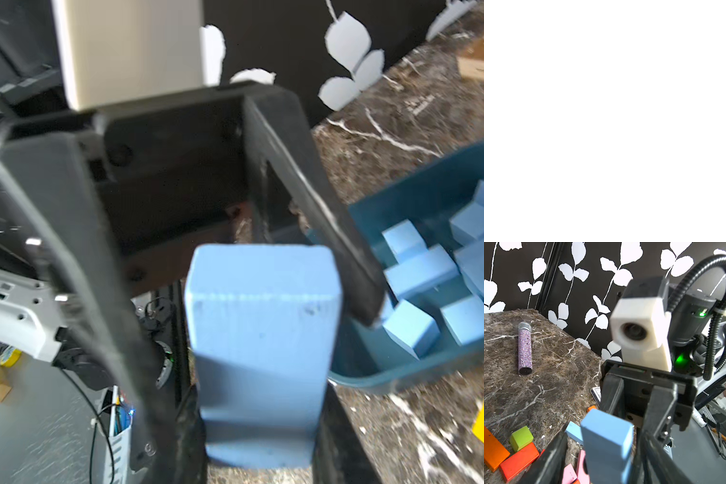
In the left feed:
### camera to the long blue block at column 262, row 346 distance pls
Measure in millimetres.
65 mm

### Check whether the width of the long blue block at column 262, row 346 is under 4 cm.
Yes

